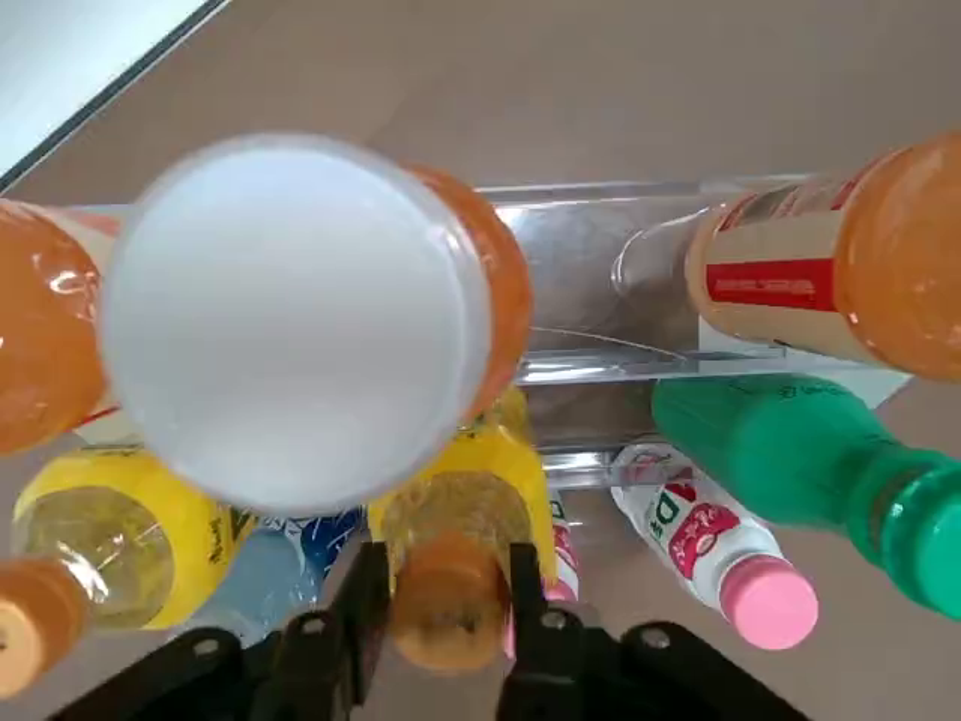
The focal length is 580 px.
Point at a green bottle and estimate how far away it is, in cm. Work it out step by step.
Position in the image: (792, 443)
Opposite edges: (796, 525), (863, 402)
Span in the image = sqrt((863 - 796)**2 + (525 - 402)**2) = 140 px
Real span ~ 5.4 cm
Distance = focal length * real span / span in the image = 580 * 5.4 / 140 = 22.4 cm
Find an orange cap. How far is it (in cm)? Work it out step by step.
Position in the image: (41, 600)
Opposite edges: (42, 559), (42, 672)
Span in the image = 672 - 559 = 113 px
Real span ~ 2.7 cm
Distance = focal length * real span / span in the image = 580 * 2.7 / 113 = 13.9 cm
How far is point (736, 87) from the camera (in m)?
0.420
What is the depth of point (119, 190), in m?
0.422
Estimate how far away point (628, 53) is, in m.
0.415
